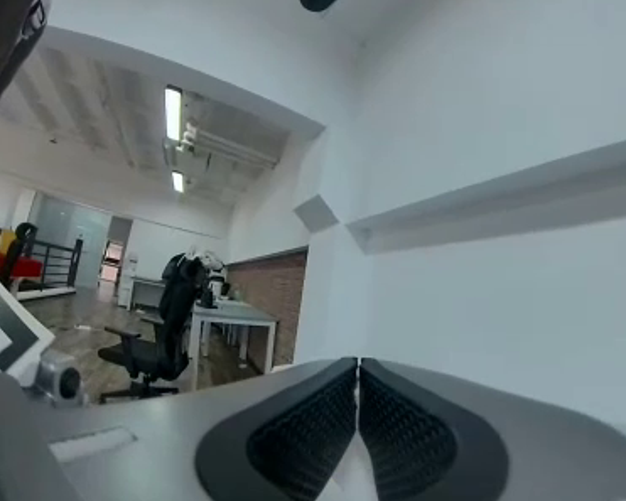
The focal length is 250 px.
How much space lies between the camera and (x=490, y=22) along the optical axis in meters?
0.680

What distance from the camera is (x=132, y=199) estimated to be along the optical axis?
6063mm

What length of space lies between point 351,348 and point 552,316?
3.361ft

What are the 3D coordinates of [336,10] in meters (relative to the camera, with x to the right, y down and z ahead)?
(0.090, -1.857, 1.523)

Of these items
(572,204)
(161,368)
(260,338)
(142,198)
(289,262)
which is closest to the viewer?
(572,204)

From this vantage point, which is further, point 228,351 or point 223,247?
point 223,247

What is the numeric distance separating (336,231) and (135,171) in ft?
22.273

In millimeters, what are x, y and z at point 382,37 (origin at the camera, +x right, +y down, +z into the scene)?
(454, -1625, 1529)

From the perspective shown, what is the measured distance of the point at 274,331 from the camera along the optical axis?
2631 millimetres

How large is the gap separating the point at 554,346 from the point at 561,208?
0.435 meters

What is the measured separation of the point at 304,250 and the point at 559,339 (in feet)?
6.825

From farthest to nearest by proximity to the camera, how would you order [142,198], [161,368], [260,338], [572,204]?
[142,198] → [260,338] → [161,368] → [572,204]

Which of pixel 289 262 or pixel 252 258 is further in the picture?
pixel 252 258

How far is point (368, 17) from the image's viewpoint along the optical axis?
4.964 feet

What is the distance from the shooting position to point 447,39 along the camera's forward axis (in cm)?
90.6

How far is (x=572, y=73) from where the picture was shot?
403 millimetres

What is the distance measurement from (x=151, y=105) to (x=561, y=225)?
4.773m

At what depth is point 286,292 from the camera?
2.643 m

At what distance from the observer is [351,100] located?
1679 mm

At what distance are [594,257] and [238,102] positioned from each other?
74.84 inches

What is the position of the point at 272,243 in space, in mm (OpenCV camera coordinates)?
(-461, -75, 2932)

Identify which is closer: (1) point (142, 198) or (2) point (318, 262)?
(2) point (318, 262)

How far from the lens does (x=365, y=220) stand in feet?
4.298
